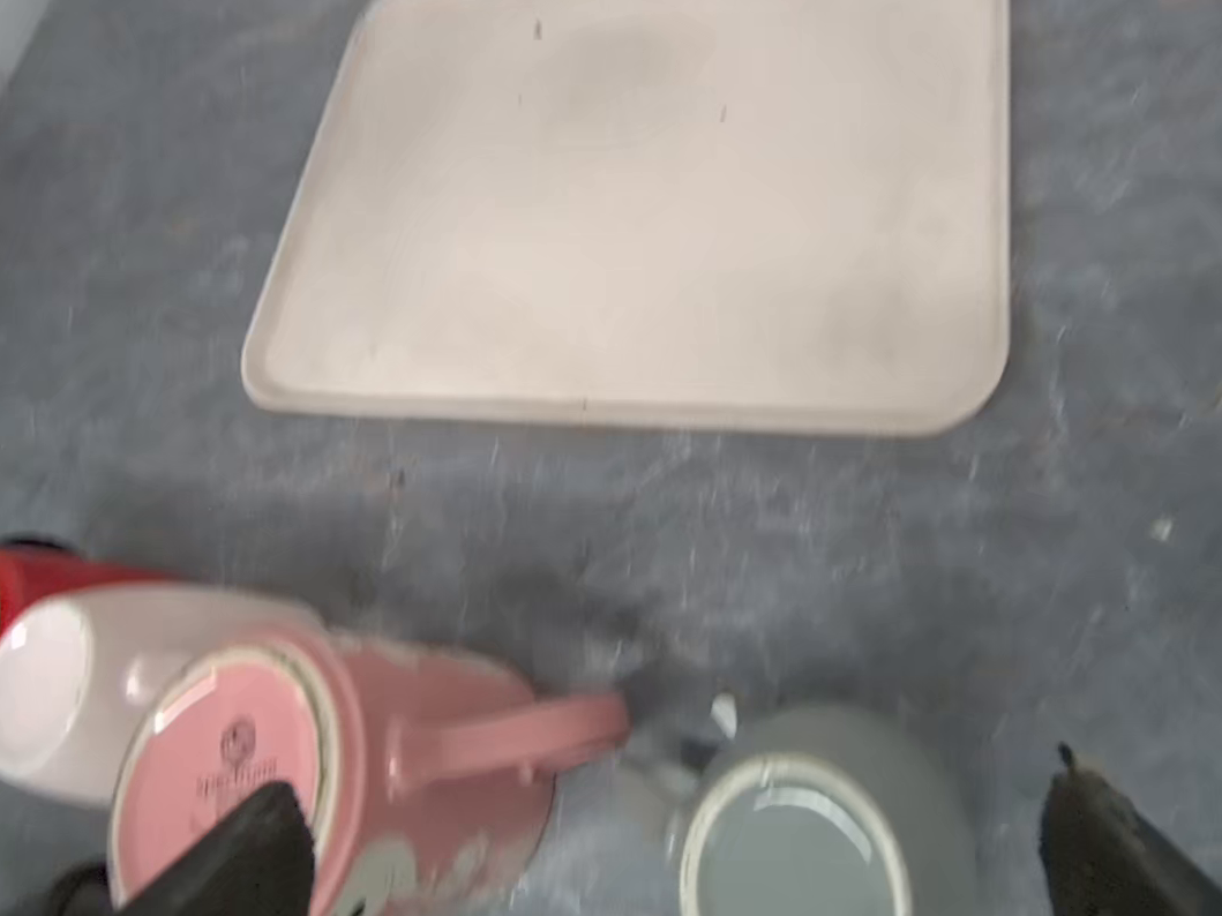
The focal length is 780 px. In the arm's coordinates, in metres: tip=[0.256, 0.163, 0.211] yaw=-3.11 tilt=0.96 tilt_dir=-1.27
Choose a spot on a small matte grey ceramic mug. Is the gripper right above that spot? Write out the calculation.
Small matte grey ceramic mug: at (817, 891)
Where the gripper would land: (814, 805)
Error right in the image ≈ -0.001 m
Error up in the image ≈ -0.016 m
Image right, in the arm's axes = (cos(yaw), sin(yaw)) = (cos(-3.11), sin(-3.11)) = (-1.000, -0.032)
Image up, in the arm's axes = (-sin(yaw), cos(yaw)) = (0.032, -1.000)
Move = error right · image right + error up · image up = -0.001 · (-1.000, -0.032) + (-0.016) · (0.032, -1.000) = (0.000, 0.016) m
New position = tip + move = (0.256, 0.163) + (0.000, 0.016) = (0.256, 0.179) m
Distance to move = √(0.000² + 0.016²) = 0.016 m
Lined up (within 0.02 m)? 0.016 < 0.02, so yes
